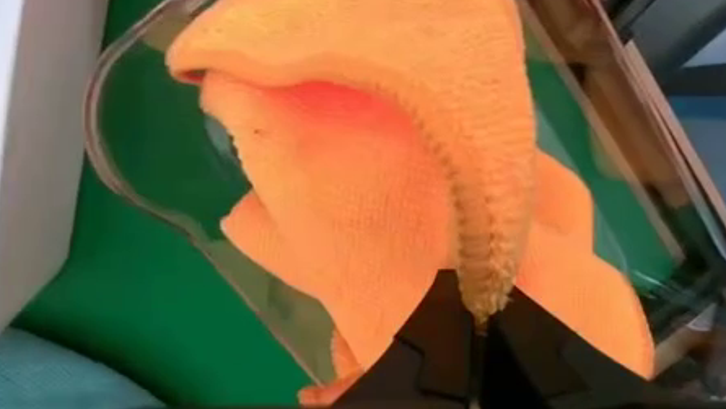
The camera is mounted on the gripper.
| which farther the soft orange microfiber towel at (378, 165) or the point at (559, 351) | The soft orange microfiber towel at (378, 165) |
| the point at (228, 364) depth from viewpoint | 0.286 m |
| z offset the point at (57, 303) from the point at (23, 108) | 0.085 m |
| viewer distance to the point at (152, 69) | 0.255 m |
